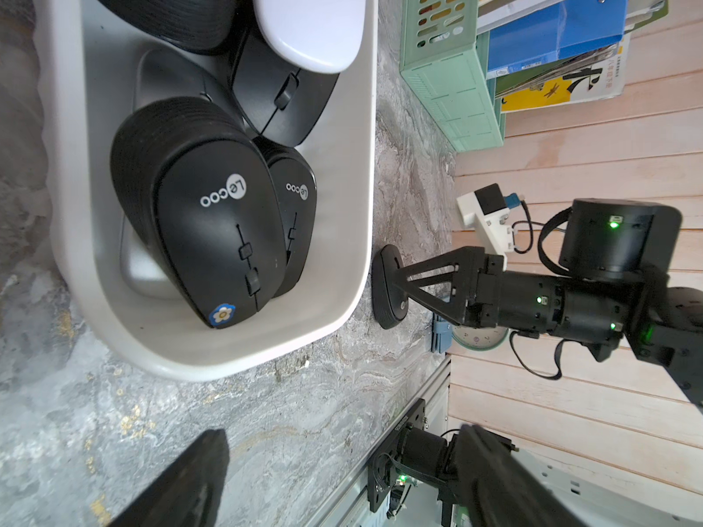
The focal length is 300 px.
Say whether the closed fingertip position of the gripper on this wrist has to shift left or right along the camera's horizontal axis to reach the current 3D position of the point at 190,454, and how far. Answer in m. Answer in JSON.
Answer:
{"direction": "left", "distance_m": 0.041}

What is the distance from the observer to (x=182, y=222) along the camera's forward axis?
10.7cm

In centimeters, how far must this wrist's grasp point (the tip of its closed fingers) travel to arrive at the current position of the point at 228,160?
10.3

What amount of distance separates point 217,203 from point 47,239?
0.070 m

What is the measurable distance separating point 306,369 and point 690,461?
72.5 centimetres

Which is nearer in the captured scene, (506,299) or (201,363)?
(201,363)

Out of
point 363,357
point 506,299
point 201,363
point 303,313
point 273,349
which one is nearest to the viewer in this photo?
point 201,363

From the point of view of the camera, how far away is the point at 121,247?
132 mm

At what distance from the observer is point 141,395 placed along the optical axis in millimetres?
145

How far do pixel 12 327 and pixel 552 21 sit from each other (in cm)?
52.3

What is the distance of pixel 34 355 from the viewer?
0.367 ft

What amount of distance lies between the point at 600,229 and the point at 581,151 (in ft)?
1.396

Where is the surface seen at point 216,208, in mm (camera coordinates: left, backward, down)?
(53, -114, -20)

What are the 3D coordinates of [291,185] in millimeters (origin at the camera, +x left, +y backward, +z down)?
(38, -182, -45)

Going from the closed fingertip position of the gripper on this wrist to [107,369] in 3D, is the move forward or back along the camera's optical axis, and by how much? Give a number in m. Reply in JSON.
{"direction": "forward", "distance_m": 0.039}

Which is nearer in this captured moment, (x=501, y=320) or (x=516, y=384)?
(x=501, y=320)

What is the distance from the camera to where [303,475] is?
26.0cm

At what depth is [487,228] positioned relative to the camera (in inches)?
12.22

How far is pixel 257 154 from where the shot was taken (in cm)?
12.7

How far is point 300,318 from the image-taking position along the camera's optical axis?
171 mm

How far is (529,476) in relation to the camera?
6.9 centimetres

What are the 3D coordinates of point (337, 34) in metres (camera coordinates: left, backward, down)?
(0.007, -0.140, -0.100)

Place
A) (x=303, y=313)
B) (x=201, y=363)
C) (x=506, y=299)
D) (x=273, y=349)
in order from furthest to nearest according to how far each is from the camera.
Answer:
(x=506, y=299) > (x=303, y=313) > (x=273, y=349) > (x=201, y=363)

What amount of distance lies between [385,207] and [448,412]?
1.884 ft

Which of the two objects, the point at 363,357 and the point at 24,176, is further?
the point at 363,357

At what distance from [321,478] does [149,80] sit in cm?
31.9

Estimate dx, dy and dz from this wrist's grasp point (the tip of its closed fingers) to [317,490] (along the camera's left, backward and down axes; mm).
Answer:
(30, -185, 153)
